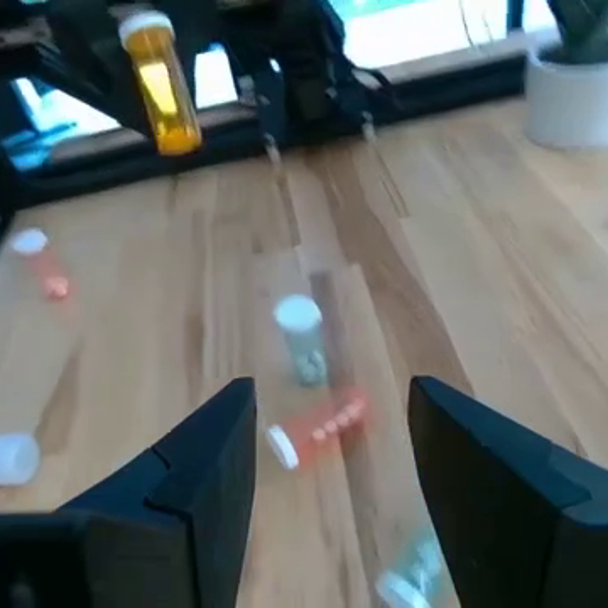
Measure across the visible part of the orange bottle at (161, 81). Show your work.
Actual span ≈ 2.4 cm
Opposite edges: (138, 89), (183, 74)
Span in pixels = √((183 − 138)² + (89 − 74)²) = 47 px
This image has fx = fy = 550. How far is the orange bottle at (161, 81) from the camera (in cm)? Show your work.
Depth = focal length × actual span / span in pixels = 550 × 2.4 / 47 = 28.1 cm
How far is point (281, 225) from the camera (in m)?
0.513
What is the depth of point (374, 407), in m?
0.347
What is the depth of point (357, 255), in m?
0.460
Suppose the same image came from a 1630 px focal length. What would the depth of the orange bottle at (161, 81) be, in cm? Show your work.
Depth = focal length × actual span / span in pixels = 1630 × 2.4 / 47 = 83.2 cm
